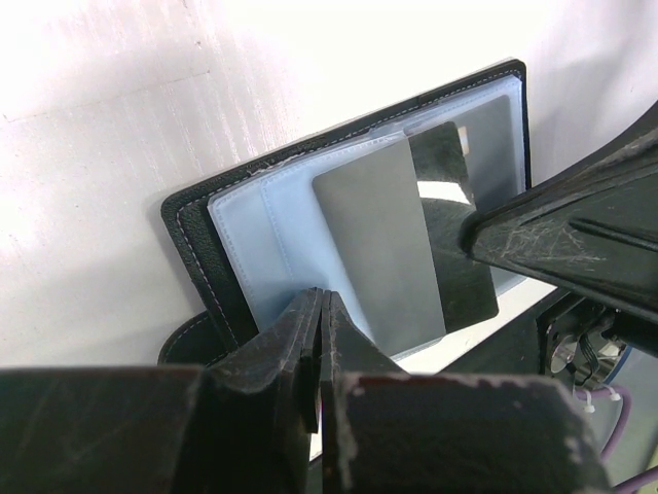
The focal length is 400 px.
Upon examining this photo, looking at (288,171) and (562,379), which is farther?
(562,379)

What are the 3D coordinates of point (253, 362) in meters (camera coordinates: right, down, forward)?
(-0.016, 0.022, 0.079)

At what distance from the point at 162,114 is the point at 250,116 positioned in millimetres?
25

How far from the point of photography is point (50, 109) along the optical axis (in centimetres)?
9.7

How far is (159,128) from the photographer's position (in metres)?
0.11

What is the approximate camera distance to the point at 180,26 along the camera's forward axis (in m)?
0.10

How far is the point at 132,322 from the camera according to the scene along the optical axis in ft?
0.41

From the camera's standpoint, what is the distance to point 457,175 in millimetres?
153

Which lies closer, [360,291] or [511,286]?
[360,291]

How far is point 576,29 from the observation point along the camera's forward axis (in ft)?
0.60

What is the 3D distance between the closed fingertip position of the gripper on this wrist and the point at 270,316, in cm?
2.0

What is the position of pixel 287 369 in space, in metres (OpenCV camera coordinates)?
(-0.009, 0.022, 0.075)

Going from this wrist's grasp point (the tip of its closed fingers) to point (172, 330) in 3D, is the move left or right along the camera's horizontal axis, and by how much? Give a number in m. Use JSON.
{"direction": "left", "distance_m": 0.048}

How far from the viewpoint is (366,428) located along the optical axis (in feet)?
0.10

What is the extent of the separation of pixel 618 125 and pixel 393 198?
0.17m

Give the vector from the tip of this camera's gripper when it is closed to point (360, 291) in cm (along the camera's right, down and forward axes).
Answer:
(1.5, -0.1, 0.4)

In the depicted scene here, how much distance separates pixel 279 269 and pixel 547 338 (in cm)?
20.5

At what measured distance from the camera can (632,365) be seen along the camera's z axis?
1.244 ft

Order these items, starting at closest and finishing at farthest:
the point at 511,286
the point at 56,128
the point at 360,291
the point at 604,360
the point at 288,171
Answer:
the point at 56,128 < the point at 288,171 < the point at 360,291 < the point at 511,286 < the point at 604,360

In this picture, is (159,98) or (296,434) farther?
(159,98)

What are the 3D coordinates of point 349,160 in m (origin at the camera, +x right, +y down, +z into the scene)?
(0.005, -0.031, 0.136)

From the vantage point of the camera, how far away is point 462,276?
0.16 metres

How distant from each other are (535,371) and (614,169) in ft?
0.61

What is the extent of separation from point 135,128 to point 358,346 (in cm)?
8.2

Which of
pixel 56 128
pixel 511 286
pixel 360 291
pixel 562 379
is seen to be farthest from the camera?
pixel 562 379

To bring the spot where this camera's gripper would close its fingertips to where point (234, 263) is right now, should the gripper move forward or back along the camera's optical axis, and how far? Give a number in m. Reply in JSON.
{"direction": "back", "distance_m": 0.020}

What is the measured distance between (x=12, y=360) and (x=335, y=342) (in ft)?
0.30
